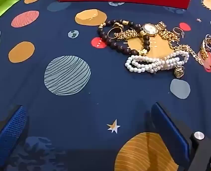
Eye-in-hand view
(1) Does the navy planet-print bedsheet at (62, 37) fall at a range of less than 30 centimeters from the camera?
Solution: Yes
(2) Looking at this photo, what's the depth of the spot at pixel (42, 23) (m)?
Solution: The camera is 0.194 meters from the spot at pixel (42, 23).
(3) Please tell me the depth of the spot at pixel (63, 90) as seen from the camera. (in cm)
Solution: Roughly 13.8 centimeters.
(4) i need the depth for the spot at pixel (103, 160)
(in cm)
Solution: 10.7 centimeters.
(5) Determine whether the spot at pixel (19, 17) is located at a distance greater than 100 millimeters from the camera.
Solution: Yes
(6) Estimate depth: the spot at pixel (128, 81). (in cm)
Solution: Approximately 14.7 centimeters.
